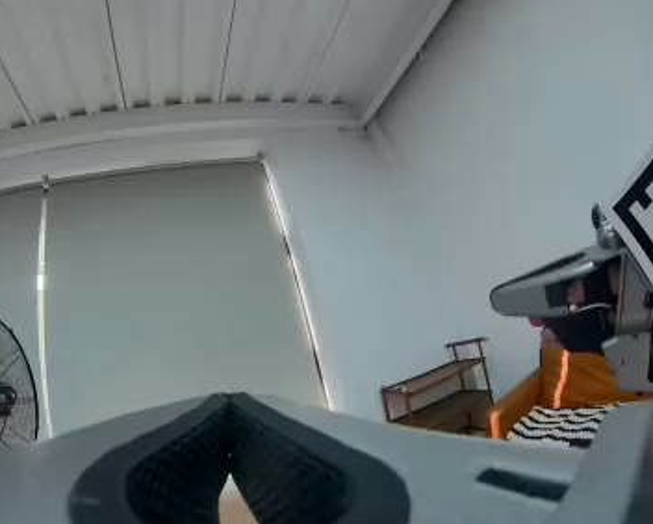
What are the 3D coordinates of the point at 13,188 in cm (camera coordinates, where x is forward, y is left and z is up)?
(121.0, 230.2, 58.2)

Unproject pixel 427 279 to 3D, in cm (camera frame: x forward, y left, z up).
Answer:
(234.1, -80.6, -13.9)

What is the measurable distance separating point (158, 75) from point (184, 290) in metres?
1.54

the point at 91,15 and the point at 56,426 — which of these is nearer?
the point at 91,15

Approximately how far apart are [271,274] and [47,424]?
1.79 metres

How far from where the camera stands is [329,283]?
1919 mm

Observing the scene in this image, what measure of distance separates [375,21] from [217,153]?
1.59 m

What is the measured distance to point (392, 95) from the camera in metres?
2.38

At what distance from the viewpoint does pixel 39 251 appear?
123.0 centimetres

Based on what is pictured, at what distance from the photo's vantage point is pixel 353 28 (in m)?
1.79

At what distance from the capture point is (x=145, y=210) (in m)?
1.69

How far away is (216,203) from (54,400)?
5.794 ft

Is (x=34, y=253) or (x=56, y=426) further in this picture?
(x=34, y=253)

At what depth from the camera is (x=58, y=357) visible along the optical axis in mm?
1124

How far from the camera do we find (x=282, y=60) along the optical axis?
72.26 inches

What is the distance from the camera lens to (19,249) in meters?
1.15

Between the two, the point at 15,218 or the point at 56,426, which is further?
the point at 15,218

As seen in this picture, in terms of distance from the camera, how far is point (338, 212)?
216.7 cm

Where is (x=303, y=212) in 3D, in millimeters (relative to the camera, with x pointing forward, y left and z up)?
(2023, 157, 352)

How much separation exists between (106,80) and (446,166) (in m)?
2.51

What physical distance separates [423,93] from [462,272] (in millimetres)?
1374
